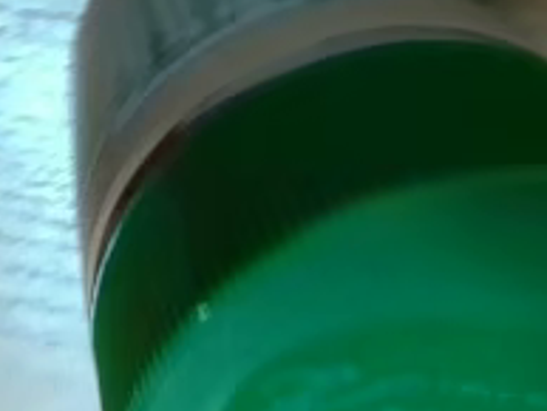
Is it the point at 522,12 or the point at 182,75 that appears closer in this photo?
the point at 182,75

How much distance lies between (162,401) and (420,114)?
0.035 metres

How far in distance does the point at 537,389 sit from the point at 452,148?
0.026 m

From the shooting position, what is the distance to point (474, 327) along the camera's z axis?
85mm

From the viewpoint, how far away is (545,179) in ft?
0.260

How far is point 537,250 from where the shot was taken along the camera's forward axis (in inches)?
3.24

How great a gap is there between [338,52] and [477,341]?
0.104 ft

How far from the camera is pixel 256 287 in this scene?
0.260 ft

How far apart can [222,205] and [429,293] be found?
2.0cm

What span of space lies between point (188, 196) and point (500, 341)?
0.032 m

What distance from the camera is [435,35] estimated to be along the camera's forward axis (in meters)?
0.096

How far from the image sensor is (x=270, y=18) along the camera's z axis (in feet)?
0.341

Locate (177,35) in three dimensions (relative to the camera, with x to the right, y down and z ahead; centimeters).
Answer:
(-1.2, -2.1, 11.1)

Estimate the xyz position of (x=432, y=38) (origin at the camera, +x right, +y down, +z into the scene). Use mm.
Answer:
(16, -17, 95)

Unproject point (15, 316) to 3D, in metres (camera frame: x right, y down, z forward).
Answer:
(-0.056, 0.024, 0.199)

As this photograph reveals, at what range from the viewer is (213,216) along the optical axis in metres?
0.085

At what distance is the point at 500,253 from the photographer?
0.082m

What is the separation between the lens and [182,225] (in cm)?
8.7

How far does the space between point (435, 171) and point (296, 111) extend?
16 mm

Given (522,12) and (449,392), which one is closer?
(449,392)
